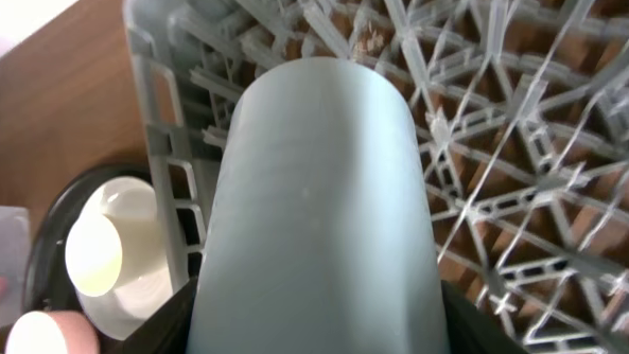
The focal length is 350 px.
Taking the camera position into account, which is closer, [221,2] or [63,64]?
[221,2]

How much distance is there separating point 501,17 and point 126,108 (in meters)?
0.44

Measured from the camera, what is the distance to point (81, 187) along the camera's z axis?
45.5 centimetres

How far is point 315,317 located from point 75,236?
355 millimetres

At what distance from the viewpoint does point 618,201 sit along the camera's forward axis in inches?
8.92

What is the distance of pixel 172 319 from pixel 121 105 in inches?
18.54

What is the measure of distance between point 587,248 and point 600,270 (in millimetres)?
16

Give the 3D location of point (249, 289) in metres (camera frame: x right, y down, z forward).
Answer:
(-0.013, 0.022, 0.067)

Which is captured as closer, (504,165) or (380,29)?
(504,165)

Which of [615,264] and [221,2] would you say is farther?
[221,2]

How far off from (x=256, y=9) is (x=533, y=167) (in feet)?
0.95

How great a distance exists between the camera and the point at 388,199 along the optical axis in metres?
0.08

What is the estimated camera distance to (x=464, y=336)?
0.209ft

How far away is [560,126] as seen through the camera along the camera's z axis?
24.2 cm

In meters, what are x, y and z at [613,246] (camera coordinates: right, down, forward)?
(0.200, 0.047, 0.227)

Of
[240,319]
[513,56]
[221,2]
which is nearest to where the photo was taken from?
[240,319]

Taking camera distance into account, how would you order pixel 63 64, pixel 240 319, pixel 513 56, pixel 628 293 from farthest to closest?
1. pixel 63 64
2. pixel 513 56
3. pixel 628 293
4. pixel 240 319

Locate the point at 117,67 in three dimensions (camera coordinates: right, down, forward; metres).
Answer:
(-0.271, -0.151, 0.469)

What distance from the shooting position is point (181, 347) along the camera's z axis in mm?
64

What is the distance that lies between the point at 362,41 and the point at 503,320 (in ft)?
0.83

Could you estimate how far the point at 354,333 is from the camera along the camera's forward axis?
0.06m

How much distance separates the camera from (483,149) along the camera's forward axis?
265 millimetres

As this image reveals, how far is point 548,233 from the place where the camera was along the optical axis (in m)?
0.24
